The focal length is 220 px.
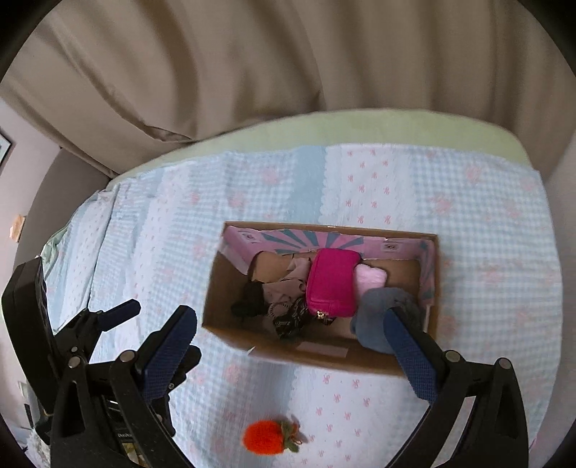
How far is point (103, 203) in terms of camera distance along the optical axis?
0.751 metres

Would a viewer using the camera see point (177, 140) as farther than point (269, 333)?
Yes

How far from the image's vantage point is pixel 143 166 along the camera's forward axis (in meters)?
0.791

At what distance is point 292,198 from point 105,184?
1.314m

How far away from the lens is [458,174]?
32.2 centimetres

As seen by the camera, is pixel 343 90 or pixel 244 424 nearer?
pixel 244 424

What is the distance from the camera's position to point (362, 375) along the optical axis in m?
0.287

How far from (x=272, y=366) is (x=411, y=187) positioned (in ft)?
1.349

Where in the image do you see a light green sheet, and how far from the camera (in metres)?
(359, 126), 0.448 metres

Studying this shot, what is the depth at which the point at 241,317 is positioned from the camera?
37.9 cm

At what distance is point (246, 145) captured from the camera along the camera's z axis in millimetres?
559

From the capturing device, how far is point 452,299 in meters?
0.270

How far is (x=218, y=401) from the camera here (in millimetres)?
348

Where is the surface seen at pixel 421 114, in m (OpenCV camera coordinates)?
(0.333, -0.332, 0.405)

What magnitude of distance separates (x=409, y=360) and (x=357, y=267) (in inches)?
9.49

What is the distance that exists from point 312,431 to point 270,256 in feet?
1.085

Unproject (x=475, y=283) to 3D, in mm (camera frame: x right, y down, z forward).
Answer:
(304, 59, 259)

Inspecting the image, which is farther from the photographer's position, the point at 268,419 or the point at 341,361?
the point at 268,419
